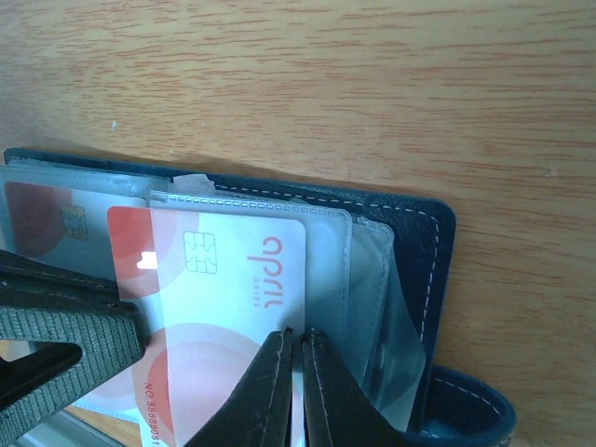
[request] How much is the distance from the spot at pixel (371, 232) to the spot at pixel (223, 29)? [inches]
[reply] 2.4 inches.
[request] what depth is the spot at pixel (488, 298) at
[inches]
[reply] 3.1 inches.
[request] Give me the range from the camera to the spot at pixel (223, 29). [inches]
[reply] 3.5 inches.
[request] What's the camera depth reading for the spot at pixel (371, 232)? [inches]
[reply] 3.2 inches.
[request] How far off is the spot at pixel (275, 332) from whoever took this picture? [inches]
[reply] 3.5 inches.
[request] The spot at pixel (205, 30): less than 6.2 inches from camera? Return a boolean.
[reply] True
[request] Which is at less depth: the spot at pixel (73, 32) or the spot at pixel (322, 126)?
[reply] The spot at pixel (322, 126).
